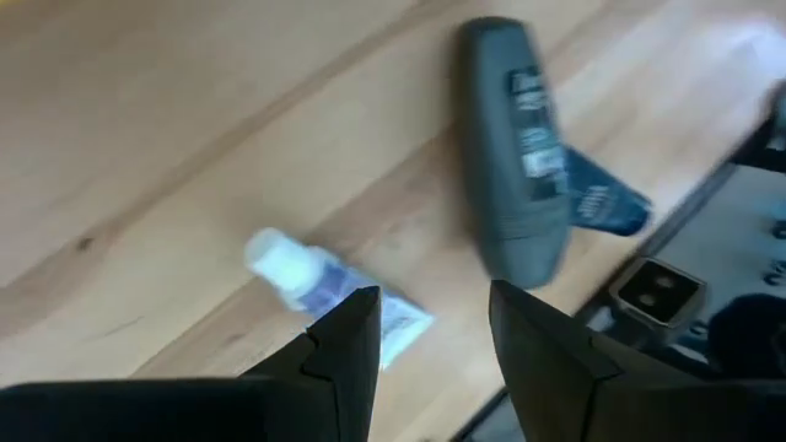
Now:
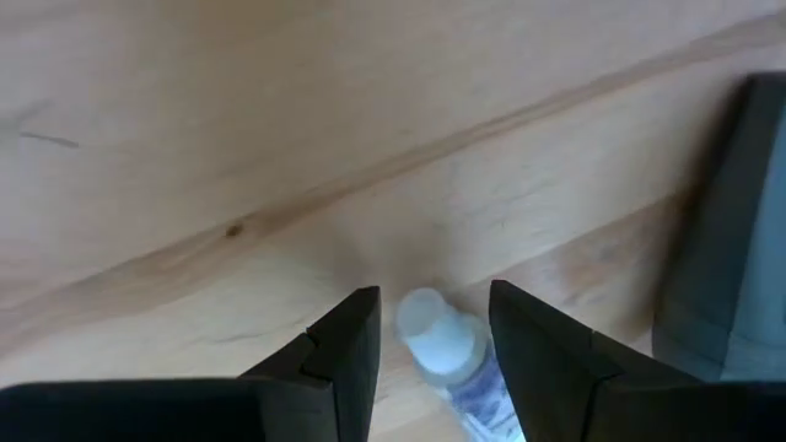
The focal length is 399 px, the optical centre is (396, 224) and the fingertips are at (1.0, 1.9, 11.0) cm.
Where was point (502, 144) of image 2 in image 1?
[292, 116]
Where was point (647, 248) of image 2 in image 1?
[443, 173]
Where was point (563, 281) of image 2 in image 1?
[385, 213]
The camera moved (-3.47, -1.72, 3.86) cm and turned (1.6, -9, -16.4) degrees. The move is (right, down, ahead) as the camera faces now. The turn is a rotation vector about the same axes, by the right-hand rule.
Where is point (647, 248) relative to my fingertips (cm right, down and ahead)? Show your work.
Same point in image 1: (443, 173)
Lens distortion: small
With the camera's turn undone = (443, 173) rotated by (-1.6, 9, 16.4) degrees = (519, 208)
Parallax in x = 519 - 647 = -128 px
Pixels from centre = 519 - 396 = 123 px
Depth = (focal length * move right - pixels from centre * move ahead) / parallax = (399 * (-3.47) - 123 * 3.86) / (-128) = (-1384.53 - 474.78) / (-128) = -1859.31 / (-128) = 14.5 cm
Right of the camera = (x - centre x) * depth / focal length = (647 - 396) * 14.5 / 399 = 9.1 cm
Down from the camera = (y - centre y) * depth / focal length = (248 - 224) * 14.5 / 399 = 0.9 cm
From the fingertips = (right, down, depth) - fingertips = (9.1, 0.9, 14.5) - (1.0, 1.9, 11.0) = (8.1, -1.0, 3.5) cm
Between the fingers? no
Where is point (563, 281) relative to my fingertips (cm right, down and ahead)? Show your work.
Same point in image 1: (385, 213)
Lens distortion: small
With the camera's turn undone = (385, 213) rotated by (-1.6, 9, 16.4) degrees = (449, 230)
Parallax in x = 449 - 563 = -114 px
Pixels from centre = 449 - 396 = 53 px
Depth = (focal length * move right - pixels from centre * move ahead) / parallax = (399 * (-3.47) - 53 * 3.86) / (-114) = (-1384.53 - 204.58) / (-114) = -1589.11 / (-114) = 13.9 cm
Right of the camera = (x - centre x) * depth / focal length = (563 - 396) * 13.9 / 399 = 5.8 cm
Down from the camera = (y - centre y) * depth / focal length = (281 - 224) * 13.9 / 399 = 2.0 cm
From the fingertips = (right, down, depth) - fingertips = (5.8, 2.0, 13.9) - (1.0, 1.9, 11.0) = (4.8, 0.1, 2.9) cm
Between the fingers? no
